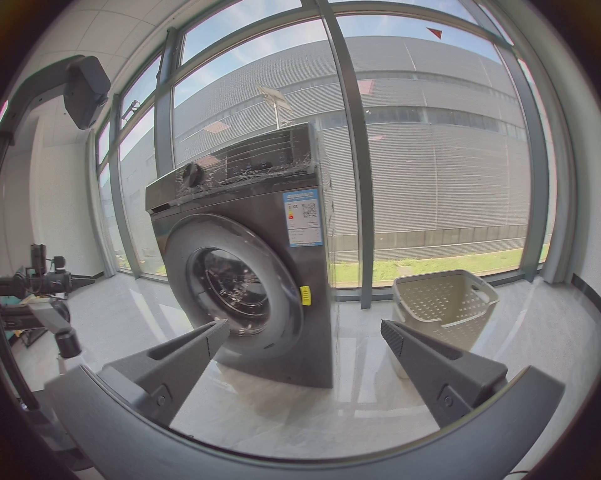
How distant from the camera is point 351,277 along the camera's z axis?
3.259ft

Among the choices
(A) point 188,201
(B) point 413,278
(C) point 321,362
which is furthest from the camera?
(B) point 413,278

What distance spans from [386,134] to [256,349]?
111.9 centimetres

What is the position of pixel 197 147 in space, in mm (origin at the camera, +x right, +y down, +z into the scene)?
(-780, -707, 1002)

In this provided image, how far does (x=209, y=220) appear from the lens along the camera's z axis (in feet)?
1.178

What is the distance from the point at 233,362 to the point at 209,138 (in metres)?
1.369

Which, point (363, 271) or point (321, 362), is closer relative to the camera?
point (321, 362)

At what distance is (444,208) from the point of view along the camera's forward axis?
0.733m

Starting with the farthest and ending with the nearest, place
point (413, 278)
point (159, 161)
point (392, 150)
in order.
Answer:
1. point (159, 161)
2. point (392, 150)
3. point (413, 278)

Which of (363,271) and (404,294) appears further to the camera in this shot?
(363,271)

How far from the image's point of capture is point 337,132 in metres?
0.787

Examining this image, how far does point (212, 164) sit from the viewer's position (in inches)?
12.47

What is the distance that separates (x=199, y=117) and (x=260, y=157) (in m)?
1.219

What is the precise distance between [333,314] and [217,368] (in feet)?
2.189

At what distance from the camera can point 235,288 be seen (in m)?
0.484

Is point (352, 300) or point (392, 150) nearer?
point (392, 150)

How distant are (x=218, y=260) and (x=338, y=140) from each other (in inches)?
32.91

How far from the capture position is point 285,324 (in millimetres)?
412

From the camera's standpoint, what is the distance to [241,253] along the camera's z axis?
36.5 cm

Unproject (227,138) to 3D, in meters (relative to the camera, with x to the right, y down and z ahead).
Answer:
(-0.499, -0.689, 0.931)

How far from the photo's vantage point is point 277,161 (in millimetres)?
278

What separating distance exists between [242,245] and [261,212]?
93 mm

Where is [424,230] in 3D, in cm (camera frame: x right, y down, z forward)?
(71.3, -5.6, 80.0)
